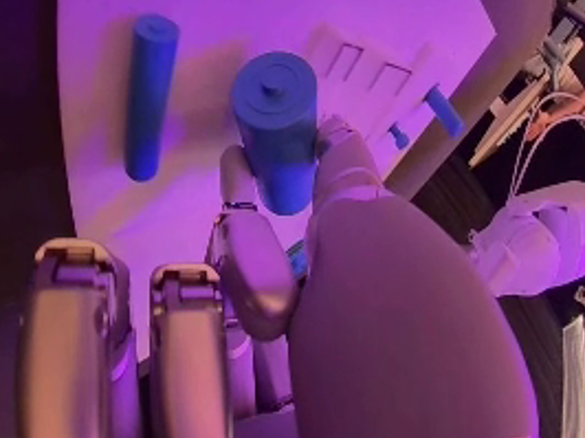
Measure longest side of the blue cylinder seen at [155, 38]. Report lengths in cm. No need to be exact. approx. 5 centimetres
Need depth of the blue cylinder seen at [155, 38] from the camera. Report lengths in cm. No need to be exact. approx. 7 centimetres
